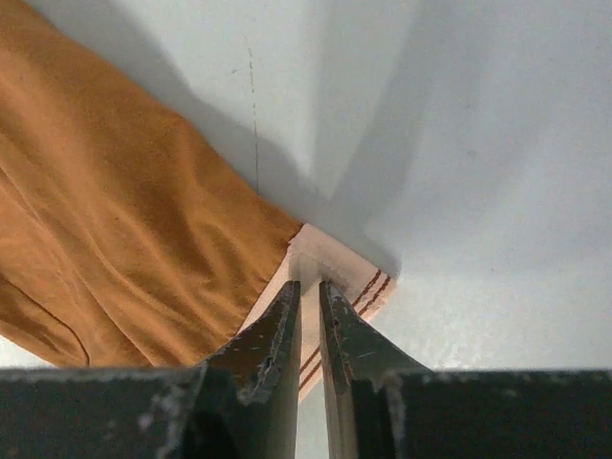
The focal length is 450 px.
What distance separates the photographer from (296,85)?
0.13 meters

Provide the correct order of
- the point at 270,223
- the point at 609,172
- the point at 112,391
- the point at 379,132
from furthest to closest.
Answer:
the point at 270,223, the point at 379,132, the point at 609,172, the point at 112,391

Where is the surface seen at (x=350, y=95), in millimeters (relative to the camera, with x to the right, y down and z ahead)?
(13, -38, 129)

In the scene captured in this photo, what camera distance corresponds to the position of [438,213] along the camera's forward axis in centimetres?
13.1

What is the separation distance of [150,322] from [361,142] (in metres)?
0.12

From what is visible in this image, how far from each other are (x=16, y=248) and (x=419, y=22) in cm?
21.2

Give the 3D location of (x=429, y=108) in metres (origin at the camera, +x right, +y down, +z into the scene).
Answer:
(0.033, -0.033, 0.121)

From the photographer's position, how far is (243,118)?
14.6 cm

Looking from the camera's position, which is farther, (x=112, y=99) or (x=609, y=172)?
(x=112, y=99)

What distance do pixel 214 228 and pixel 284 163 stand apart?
3.5 centimetres

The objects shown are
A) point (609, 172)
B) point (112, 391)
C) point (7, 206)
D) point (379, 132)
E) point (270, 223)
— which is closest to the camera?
point (112, 391)

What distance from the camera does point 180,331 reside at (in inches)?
7.20

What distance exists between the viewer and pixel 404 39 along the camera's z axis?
0.12 metres

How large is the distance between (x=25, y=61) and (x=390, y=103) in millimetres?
130

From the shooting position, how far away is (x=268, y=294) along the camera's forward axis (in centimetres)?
16.2

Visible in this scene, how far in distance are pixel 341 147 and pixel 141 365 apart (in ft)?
0.48

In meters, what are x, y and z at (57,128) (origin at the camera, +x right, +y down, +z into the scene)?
(-0.089, -0.036, 0.161)

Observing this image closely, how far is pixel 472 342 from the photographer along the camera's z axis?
14.2 cm

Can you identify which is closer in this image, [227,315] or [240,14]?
[240,14]

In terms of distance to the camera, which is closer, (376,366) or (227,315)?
(376,366)

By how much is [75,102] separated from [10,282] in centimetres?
12.8

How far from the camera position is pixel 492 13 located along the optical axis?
10.7 centimetres

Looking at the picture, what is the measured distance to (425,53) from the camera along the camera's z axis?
11.7cm
